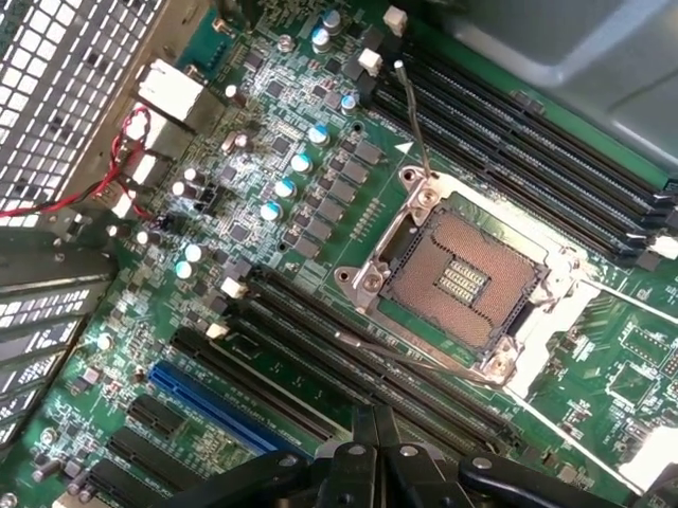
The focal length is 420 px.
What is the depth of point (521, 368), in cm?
18.8
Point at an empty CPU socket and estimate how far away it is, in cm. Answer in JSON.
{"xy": [462, 277], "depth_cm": 19.5}
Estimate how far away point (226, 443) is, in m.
0.208
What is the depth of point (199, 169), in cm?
20.2
